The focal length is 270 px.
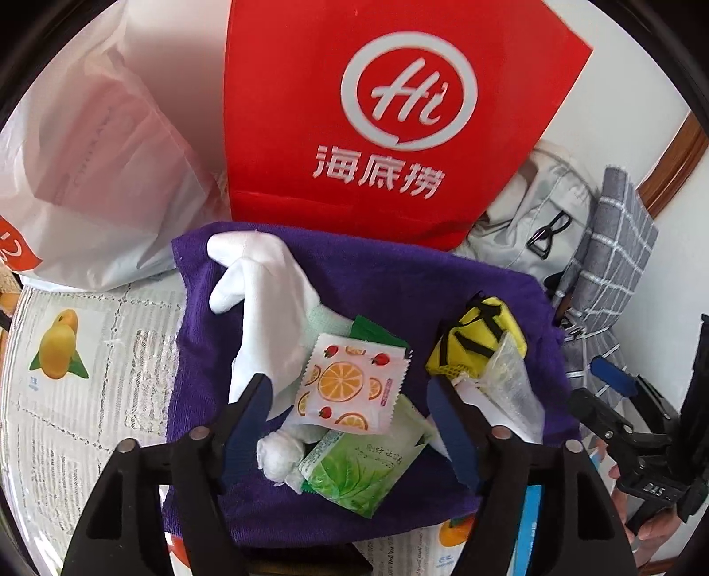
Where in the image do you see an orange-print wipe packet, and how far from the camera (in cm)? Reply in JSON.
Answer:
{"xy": [349, 385], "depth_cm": 15.3}

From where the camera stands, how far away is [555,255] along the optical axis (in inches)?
9.74

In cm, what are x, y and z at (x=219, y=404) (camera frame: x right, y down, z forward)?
(-7.5, 5.6, 13.7)

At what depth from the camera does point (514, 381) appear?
20.1cm

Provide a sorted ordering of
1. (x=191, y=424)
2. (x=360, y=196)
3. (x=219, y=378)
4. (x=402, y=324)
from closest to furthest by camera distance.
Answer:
(x=191, y=424)
(x=219, y=378)
(x=360, y=196)
(x=402, y=324)

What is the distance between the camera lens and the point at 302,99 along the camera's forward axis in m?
0.125

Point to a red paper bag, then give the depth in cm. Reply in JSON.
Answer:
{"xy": [377, 110], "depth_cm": 13.5}

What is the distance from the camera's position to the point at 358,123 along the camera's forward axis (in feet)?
0.470

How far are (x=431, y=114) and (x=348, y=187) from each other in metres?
0.083

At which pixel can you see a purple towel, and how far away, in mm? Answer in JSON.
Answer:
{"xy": [399, 283], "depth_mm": 239}

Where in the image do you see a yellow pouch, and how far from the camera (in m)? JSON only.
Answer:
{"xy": [479, 341], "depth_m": 0.217}

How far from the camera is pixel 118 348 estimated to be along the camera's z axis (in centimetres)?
15.3

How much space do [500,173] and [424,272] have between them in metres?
0.114

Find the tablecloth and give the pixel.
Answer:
[66,398]

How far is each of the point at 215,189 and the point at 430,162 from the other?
0.597 feet

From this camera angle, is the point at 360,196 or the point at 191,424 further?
the point at 360,196

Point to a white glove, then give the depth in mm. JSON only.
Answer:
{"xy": [265, 301], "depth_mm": 129}

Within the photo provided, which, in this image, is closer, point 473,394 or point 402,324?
point 473,394

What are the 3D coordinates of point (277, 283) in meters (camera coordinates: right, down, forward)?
(-0.039, -0.013, 0.140)

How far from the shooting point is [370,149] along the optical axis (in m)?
0.161

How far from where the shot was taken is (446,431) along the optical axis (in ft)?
0.283

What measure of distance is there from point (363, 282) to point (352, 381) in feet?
0.322

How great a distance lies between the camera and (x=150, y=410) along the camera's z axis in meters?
0.144
